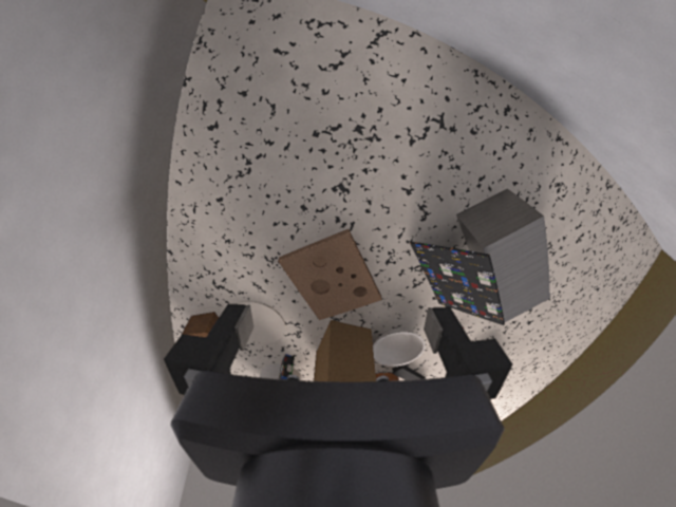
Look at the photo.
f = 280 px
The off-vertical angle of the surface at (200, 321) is 0°.
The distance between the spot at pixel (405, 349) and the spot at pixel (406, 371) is 6 cm.
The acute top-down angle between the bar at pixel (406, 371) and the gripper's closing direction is 42°.
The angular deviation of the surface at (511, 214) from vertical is 0°.
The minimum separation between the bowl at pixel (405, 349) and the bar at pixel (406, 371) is 3 cm.
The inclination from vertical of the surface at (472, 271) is 39°.
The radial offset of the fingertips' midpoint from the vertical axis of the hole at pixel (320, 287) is 11 cm.
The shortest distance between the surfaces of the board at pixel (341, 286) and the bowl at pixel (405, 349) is 6 cm.
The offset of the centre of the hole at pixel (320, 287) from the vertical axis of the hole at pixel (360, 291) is 5 cm.
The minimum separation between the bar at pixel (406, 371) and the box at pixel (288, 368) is 18 cm.
